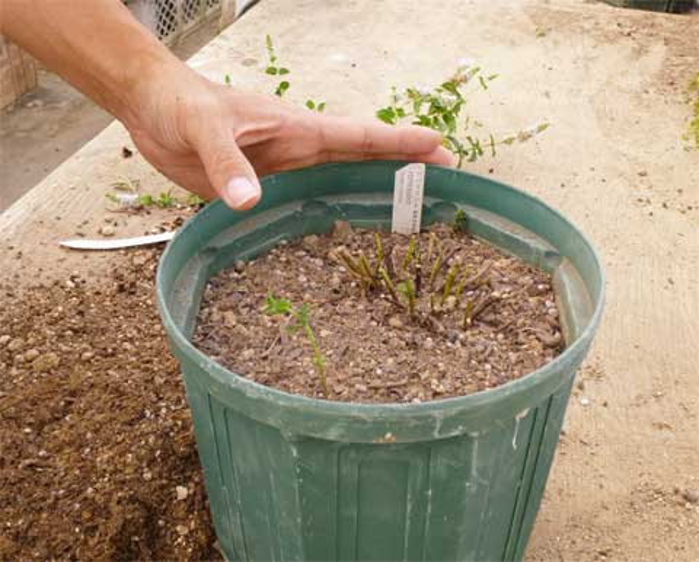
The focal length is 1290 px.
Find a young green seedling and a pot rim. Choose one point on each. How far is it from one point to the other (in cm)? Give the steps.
Young green seedling: at (303, 326), depth ≈ 82.3 cm
Pot rim: at (379, 409), depth ≈ 70.4 cm
Offset in the image plane ≈ 6.2 cm
Depth offset = 82.3 − 70.4 = 11.9 cm
Distance = √(offset in the image plane² + depth offset²) = √(6.2² + 11.9²) = 13.4 cm
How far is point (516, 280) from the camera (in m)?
0.870
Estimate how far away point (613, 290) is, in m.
1.180
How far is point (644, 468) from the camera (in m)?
1.007
